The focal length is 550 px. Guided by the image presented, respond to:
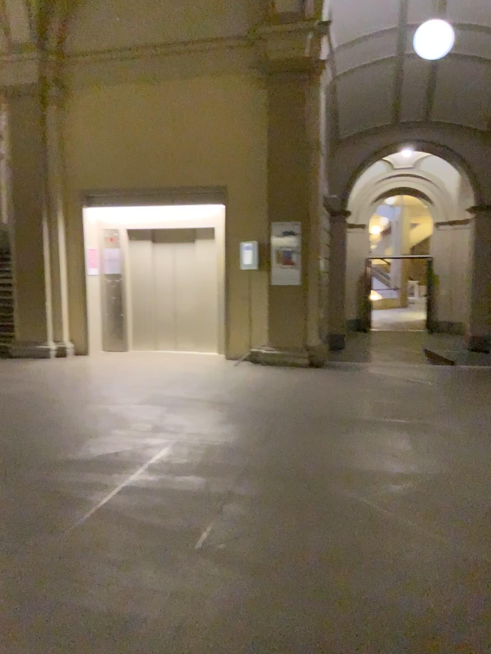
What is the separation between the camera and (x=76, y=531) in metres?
2.86

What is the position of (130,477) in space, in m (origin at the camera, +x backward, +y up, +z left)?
(-3.60, -1.04, 0.75)

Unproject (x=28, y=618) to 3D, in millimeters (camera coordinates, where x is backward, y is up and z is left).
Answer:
(-2174, -1190, 862)

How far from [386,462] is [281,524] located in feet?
4.06

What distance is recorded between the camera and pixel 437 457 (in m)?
3.99

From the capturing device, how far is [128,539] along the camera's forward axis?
109 inches

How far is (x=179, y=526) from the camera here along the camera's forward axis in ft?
9.58

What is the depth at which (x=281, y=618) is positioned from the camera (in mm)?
2166

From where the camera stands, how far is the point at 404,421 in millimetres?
4875

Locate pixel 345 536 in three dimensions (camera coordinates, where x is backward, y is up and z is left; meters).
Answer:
(-2.81, -1.12, -0.52)

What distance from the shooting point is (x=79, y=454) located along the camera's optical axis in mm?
4031

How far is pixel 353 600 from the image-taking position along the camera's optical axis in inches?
89.7

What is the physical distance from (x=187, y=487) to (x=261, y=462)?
0.67 metres

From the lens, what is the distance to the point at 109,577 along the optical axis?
2.44m

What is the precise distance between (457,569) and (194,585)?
1.20m
